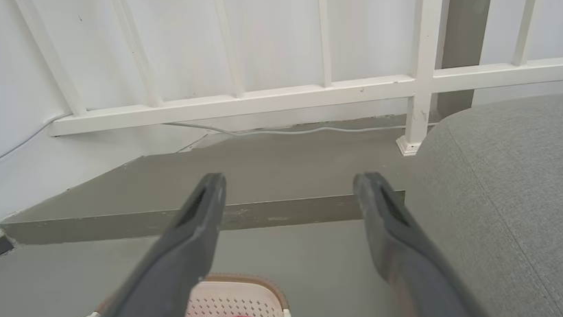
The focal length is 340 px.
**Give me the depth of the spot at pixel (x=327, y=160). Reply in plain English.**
The z-distance from the camera to the spot at pixel (x=327, y=160) is 831 mm.

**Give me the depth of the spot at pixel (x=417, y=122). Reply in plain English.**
The z-distance from the camera to the spot at pixel (x=417, y=122) is 767 mm.

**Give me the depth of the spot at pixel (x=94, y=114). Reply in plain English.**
The z-distance from the camera to the spot at pixel (x=94, y=114) is 787 mm.

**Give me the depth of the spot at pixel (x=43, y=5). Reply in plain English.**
The z-distance from the camera to the spot at pixel (x=43, y=5) is 697 mm.

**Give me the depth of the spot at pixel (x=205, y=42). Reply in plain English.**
The z-distance from the camera to the spot at pixel (x=205, y=42) is 919 mm.

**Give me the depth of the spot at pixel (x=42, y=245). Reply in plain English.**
The z-distance from the camera to the spot at pixel (x=42, y=245) is 818 mm.

